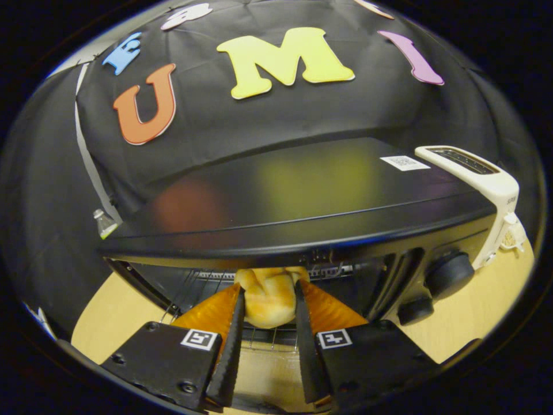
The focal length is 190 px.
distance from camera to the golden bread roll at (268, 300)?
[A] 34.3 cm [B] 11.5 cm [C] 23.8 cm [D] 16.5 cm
B
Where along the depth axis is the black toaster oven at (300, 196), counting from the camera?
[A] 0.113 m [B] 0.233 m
A
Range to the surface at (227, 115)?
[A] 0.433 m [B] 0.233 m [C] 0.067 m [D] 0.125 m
A
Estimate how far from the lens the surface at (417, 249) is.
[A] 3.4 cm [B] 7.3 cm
B
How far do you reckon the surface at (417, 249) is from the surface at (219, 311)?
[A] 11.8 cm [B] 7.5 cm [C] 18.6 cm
A
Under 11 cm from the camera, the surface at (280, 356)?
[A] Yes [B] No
B
